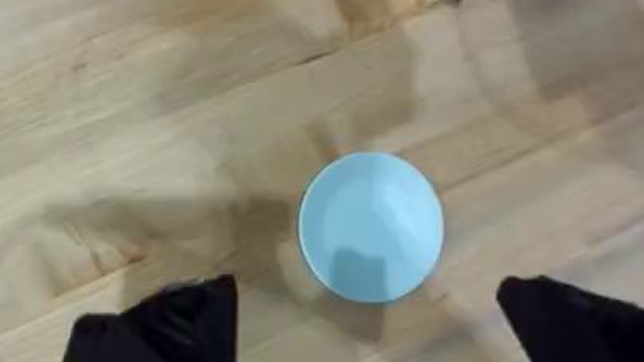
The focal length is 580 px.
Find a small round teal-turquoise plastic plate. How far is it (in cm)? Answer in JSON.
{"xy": [372, 216], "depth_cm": 44.3}
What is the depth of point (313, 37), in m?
0.447
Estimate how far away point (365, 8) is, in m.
0.454
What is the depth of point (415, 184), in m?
0.446
